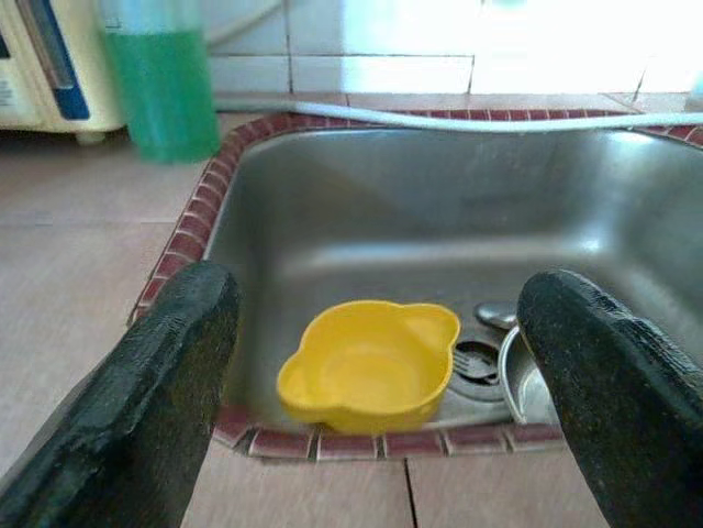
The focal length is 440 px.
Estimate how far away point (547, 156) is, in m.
0.431
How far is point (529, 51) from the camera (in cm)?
45.9
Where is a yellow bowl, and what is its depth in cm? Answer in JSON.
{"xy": [369, 370], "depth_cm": 33.4}
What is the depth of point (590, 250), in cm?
46.7
